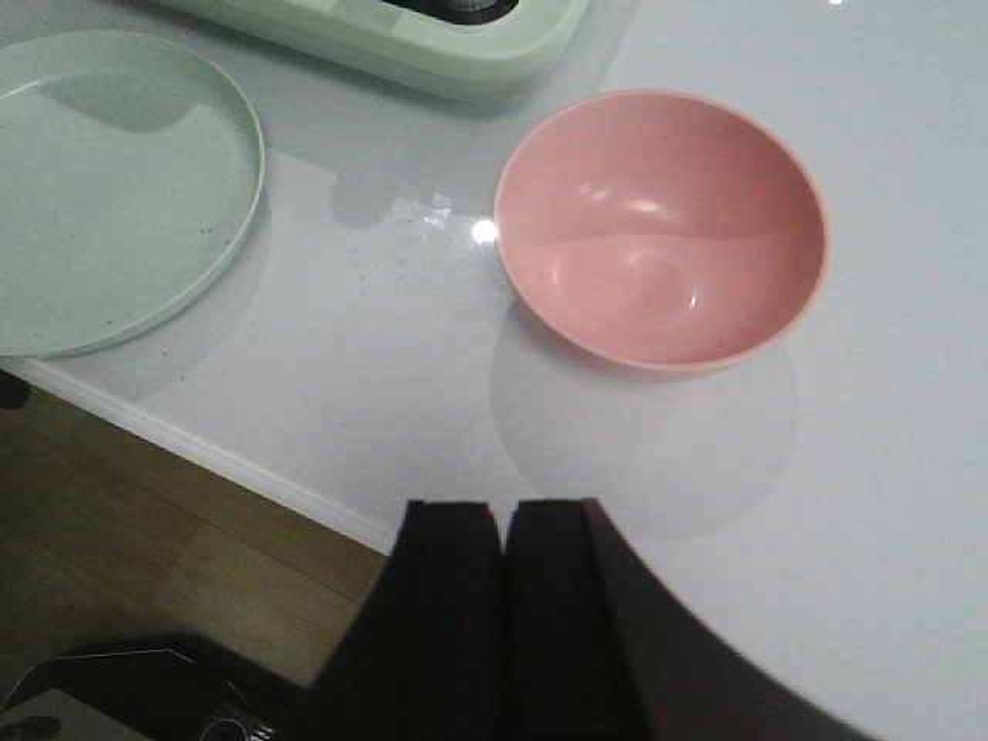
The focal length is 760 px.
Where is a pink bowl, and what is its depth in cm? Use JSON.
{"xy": [664, 230], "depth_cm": 36.0}
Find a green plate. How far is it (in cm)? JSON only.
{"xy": [131, 147], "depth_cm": 38.4}
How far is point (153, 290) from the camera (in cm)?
34.8
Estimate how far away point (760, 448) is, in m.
0.329
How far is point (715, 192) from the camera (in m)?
0.358
